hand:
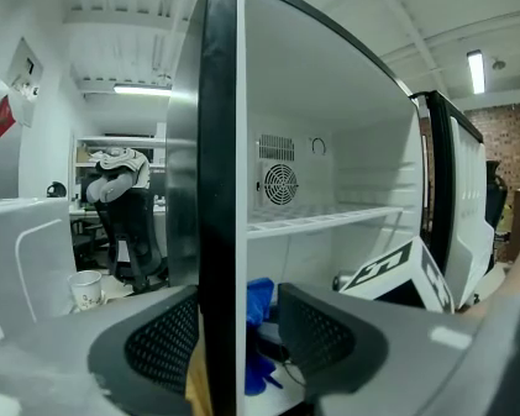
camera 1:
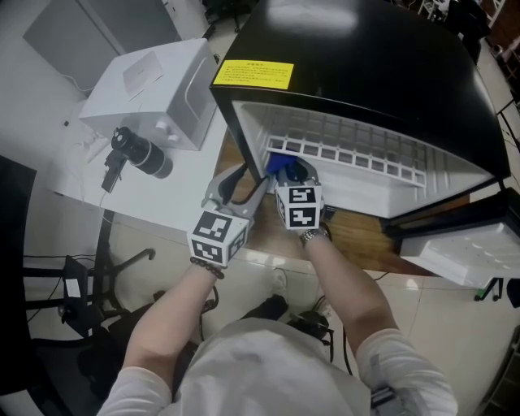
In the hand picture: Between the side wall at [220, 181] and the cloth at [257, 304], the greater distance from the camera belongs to the cloth.
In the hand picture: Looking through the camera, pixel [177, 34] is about 1411 mm away.
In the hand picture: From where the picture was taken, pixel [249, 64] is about 183 mm away.
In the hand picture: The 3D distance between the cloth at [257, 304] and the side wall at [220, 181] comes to 136 mm.
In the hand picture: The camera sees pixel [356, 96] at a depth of 257 mm.
